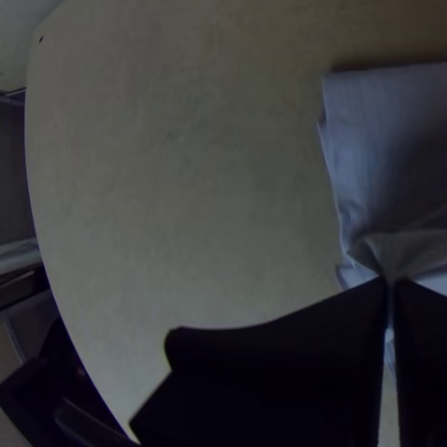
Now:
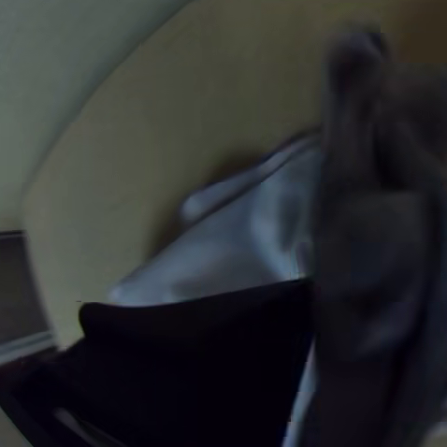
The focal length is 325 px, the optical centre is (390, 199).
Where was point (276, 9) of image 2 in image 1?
out of view
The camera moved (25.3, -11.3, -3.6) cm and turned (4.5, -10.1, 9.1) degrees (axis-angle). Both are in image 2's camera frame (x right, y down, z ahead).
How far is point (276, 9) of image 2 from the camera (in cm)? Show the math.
Match in image 1: out of view, so can't triangulate
Depth by eye ≈ 23.2 cm
